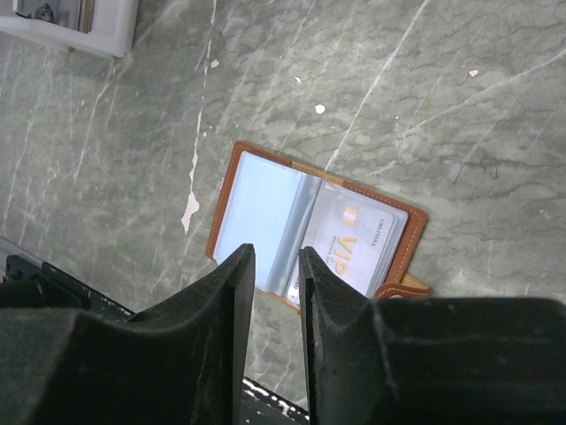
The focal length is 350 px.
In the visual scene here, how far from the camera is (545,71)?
0.181 m

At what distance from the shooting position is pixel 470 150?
0.656ft

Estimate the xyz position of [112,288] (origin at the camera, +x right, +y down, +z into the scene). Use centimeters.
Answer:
(-19.7, 8.7, 38.4)

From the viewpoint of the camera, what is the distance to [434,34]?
20.7cm

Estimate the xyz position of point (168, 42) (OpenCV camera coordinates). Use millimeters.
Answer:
(-114, -158, 324)

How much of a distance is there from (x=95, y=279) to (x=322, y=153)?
31.7cm

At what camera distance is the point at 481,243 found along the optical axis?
0.198m

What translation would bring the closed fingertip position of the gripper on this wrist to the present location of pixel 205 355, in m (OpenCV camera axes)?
(-0.014, 0.013, -0.079)

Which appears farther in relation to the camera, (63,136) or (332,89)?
(63,136)

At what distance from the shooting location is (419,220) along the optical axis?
0.694 ft

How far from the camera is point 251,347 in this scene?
28.7 cm

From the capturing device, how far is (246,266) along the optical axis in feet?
0.435

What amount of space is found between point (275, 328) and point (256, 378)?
50 mm

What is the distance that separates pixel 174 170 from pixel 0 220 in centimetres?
39.5

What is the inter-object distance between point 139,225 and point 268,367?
0.193 meters

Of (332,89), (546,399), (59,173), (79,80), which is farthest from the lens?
(59,173)

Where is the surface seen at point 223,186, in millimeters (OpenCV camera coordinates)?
(-55, -20, 289)

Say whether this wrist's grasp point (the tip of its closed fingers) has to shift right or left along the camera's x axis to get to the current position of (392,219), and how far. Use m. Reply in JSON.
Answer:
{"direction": "right", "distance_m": 0.066}

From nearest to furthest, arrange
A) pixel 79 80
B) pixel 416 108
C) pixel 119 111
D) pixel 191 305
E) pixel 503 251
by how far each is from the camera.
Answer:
pixel 191 305
pixel 503 251
pixel 416 108
pixel 119 111
pixel 79 80

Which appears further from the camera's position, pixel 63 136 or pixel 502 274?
pixel 63 136

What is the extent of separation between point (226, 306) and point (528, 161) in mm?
180

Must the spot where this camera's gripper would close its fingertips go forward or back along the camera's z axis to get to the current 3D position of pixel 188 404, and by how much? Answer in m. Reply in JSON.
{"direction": "back", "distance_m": 0.083}

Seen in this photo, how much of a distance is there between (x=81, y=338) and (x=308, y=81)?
0.243 meters

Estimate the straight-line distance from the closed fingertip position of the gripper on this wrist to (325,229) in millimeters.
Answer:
93

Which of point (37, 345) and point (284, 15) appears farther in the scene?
point (284, 15)

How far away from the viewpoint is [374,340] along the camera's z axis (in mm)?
37

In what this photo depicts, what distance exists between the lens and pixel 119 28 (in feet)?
1.050
